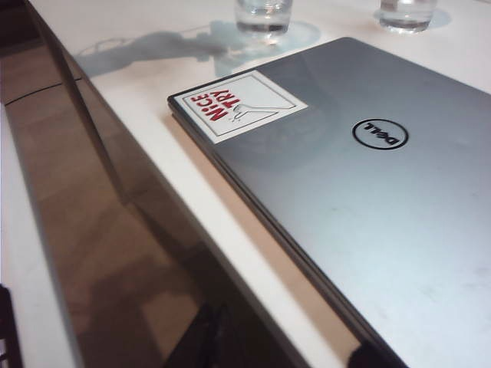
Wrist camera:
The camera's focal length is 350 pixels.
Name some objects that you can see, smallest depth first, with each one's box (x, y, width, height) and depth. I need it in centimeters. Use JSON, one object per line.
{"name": "silver Dell laptop", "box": [169, 38, 322, 330], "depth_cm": 23.7}
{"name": "clear drinking glass", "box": [235, 0, 57, 41], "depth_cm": 38.6}
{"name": "clear drinking glass", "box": [380, 0, 57, 34], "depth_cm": 44.6}

